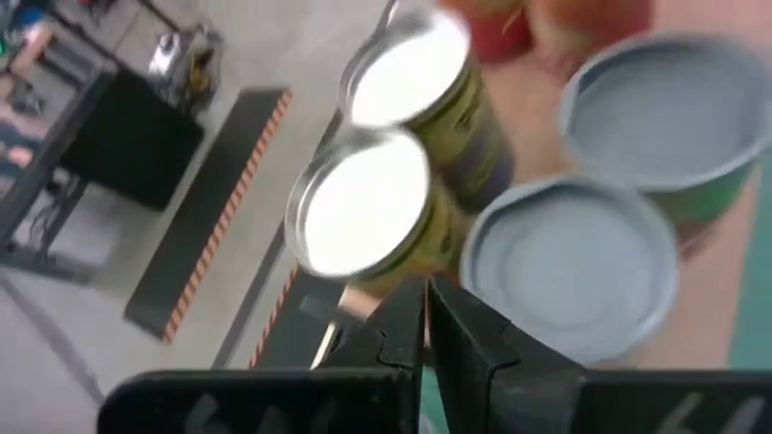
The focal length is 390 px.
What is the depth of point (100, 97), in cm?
193.0
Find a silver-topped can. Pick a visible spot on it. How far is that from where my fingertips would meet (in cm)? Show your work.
Where the fingertips would meet: at (425, 289), depth ≈ 11.0 cm
Silver-topped can: at (411, 83), depth ≈ 17.5 cm
Ahead = object depth - fingertip depth = 17.5 - 11.0 = 6.5 cm
Right of the fingertips ≈ 0.0 cm
Down from the fingertips ≈ -8.1 cm
Total distance = √(ahead² + right² + down²) = √(6.5² + 0.0² + (-8.1)²) = 10.4 cm
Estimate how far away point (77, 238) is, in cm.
261.9
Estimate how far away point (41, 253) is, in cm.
231.3
